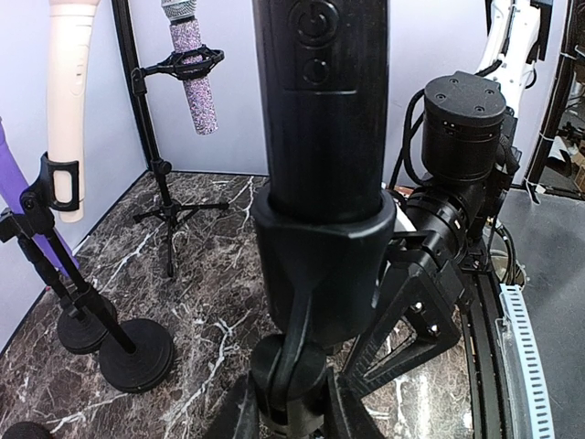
From the lens, the surface at [368, 270] is about 8 cm away.
Along the optical axis, the surface at [246, 253] is offset behind the surface at [327, 344] by 43 cm.
From the lens, the surface at [237, 16] is about 57 cm away.
The distance from the camera to the surface at [80, 283] comes out to 28 cm.
In camera coordinates, the surface at [69, 300] has a depth of 28 cm.
